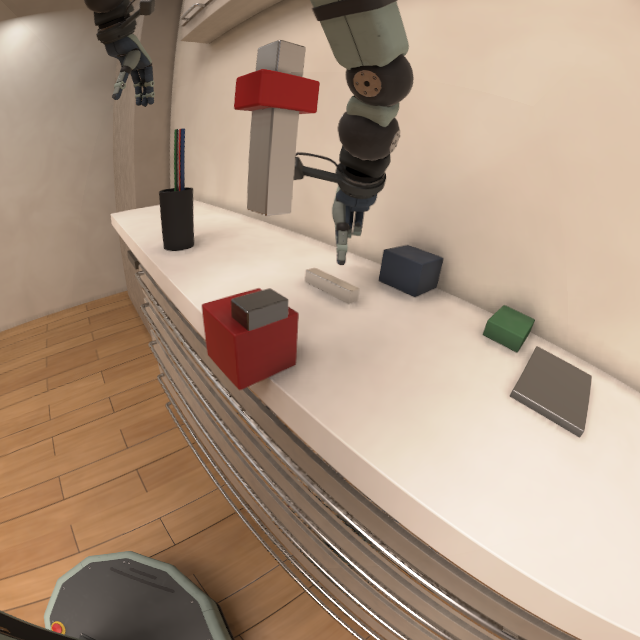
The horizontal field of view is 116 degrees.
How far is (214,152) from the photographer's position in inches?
40.02

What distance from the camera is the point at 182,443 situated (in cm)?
123.2

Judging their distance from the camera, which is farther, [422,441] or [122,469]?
[122,469]

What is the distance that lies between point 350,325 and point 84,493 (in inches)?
51.56

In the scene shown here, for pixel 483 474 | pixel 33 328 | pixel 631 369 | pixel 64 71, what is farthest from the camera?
pixel 33 328

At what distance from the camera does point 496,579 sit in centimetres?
15.3

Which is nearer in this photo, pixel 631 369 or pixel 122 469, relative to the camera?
pixel 631 369

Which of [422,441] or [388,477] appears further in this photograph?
[422,441]

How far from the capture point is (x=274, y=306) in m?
0.271

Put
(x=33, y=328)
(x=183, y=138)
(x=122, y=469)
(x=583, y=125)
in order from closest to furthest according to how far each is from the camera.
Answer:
(x=583, y=125), (x=183, y=138), (x=122, y=469), (x=33, y=328)

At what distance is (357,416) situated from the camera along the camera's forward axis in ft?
0.887

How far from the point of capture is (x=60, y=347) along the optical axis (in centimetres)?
165.9

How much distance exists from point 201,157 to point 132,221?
425 mm

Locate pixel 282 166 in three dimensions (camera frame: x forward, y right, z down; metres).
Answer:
(0.203, -0.026, -0.108)

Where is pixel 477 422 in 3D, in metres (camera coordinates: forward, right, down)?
(0.267, 0.152, 0.099)

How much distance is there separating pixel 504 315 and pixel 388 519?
0.354m

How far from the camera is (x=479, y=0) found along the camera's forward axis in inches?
10.99

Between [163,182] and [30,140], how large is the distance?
4.631 ft

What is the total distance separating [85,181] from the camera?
5.950 feet

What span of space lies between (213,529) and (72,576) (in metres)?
0.542

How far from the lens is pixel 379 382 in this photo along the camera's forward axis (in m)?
0.314

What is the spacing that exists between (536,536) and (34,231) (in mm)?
2925

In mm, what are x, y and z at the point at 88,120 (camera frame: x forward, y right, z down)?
(1595, -1753, -1511)
